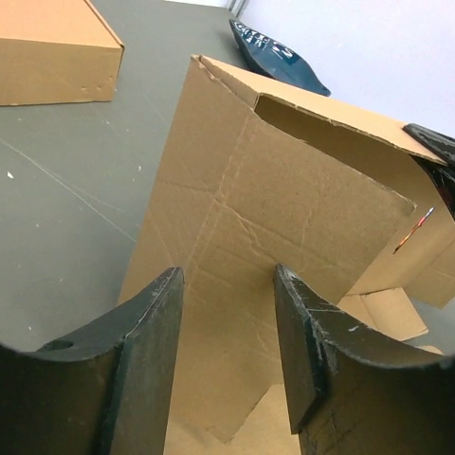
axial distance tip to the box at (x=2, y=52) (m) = 0.218
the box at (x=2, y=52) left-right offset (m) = 0.184 to the left
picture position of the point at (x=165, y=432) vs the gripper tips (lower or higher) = lower
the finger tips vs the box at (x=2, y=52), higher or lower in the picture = lower
